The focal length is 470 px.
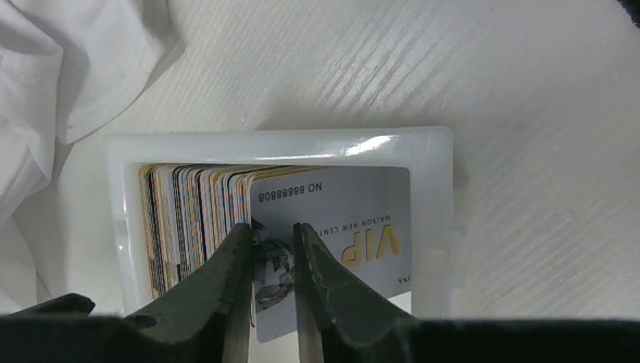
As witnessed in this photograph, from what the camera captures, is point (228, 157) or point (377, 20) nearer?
point (228, 157)

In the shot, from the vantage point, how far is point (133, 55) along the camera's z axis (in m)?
0.233

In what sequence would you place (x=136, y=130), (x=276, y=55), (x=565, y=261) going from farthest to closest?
(x=136, y=130) → (x=276, y=55) → (x=565, y=261)

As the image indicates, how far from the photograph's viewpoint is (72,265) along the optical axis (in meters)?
0.299

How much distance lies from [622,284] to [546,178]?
47 mm

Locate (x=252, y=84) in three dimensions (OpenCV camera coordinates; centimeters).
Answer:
(-3.3, -4.7, 22.3)

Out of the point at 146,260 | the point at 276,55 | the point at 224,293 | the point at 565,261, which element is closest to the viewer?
the point at 224,293

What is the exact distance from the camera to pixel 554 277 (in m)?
0.191

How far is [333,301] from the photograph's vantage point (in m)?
0.085

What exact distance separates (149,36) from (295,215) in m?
0.134

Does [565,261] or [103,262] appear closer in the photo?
[565,261]

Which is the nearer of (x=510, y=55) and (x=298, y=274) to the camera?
(x=298, y=274)

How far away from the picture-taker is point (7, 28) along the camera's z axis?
241 mm

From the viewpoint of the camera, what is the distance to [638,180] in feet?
0.572

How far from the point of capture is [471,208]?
0.197 m

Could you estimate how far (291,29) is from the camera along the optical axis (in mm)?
210

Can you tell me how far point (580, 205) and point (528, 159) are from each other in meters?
0.025

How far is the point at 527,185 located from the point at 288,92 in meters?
0.107

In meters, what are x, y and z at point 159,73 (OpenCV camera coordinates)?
(-0.085, -0.057, 0.241)

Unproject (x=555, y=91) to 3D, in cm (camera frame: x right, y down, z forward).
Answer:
(8.5, -3.3, 17.8)

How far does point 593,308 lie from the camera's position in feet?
0.616

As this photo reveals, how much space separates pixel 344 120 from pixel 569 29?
8.9cm
